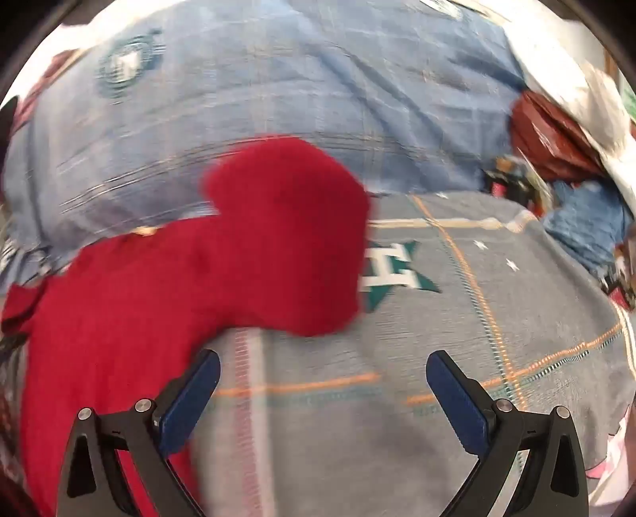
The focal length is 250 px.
Now determine: the surface at (215, 430) or the surface at (196, 172), which is farther from the camera?
Answer:
surface at (196, 172)
Looking at this photo, what's the depth of the surface at (444, 231)? (in mm) No need to be exact.
Answer:
246
If I'm looking through this camera, how far away is the surface at (369, 126)? (in mm) No need to be exact.
Answer:
292
